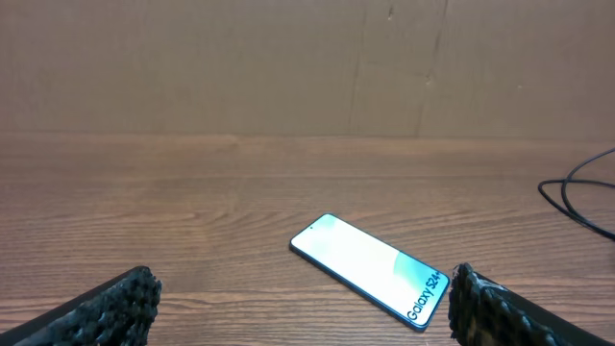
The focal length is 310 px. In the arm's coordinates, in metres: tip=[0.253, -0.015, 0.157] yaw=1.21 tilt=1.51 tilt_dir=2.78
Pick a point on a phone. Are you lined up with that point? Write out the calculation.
Phone: at (396, 282)
Spot straight below the gripper: below the picture
Offset right in the picture ~ 0.098 m
Offset up in the picture ~ 0.148 m
Picture right, in the arm's axes = (cos(yaw), sin(yaw)) = (cos(1.21), sin(1.21)) = (0.353, 0.936)
Picture up, in the arm's axes = (-sin(yaw), cos(yaw)) = (-0.936, 0.353)
Move = offset right * picture right + offset up * picture up = 0.098 * (0.353, 0.936) + 0.148 * (-0.936, 0.353) = (-0.104, 0.144) m
Target = tip + move = (0.253, -0.015) + (-0.104, 0.144) = (0.149, 0.129) m
Distance to move = sqrt((-0.104)**2 + 0.144**2) = 0.178 m
Lined up (within 0.02 m)? 0.178 >= 0.02, so no
